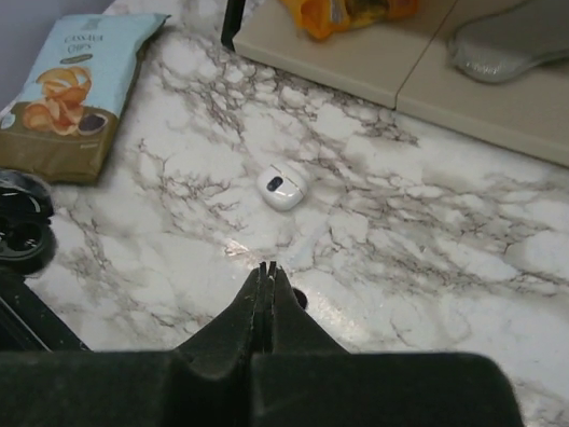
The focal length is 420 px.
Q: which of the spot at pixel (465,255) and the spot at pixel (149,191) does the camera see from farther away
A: the spot at pixel (149,191)
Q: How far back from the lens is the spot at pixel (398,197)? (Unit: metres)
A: 0.438 metres
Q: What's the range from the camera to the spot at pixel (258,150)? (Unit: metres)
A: 0.500 metres
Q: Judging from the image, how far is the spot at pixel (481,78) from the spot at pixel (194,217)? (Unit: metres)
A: 0.341 metres
